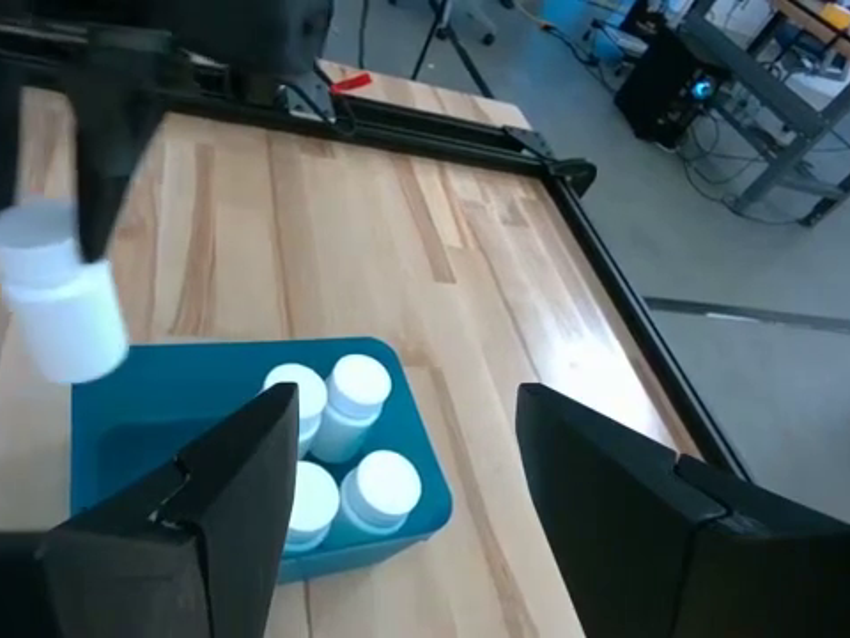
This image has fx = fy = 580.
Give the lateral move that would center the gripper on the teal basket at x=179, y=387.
12.2 centimetres to the left

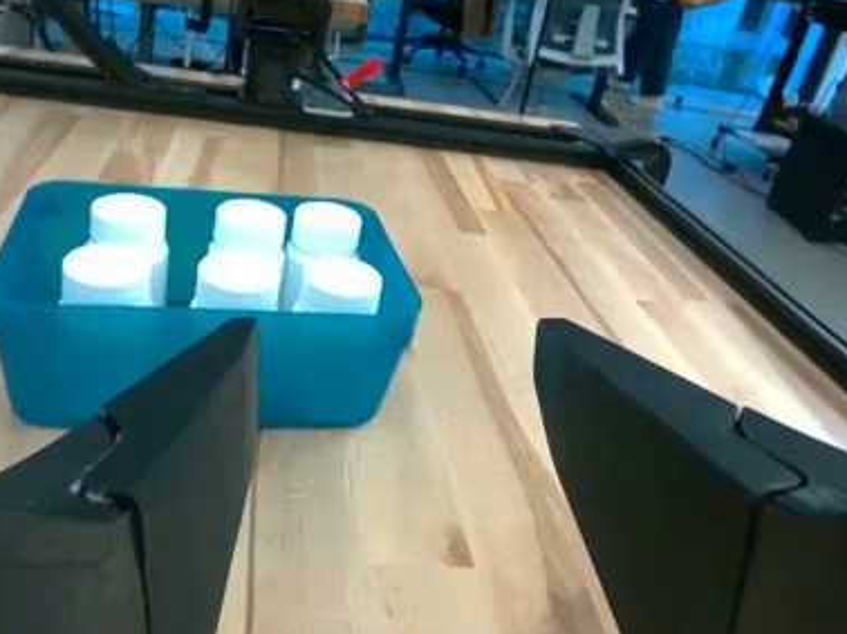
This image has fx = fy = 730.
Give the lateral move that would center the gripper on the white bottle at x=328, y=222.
2.1 centimetres to the left

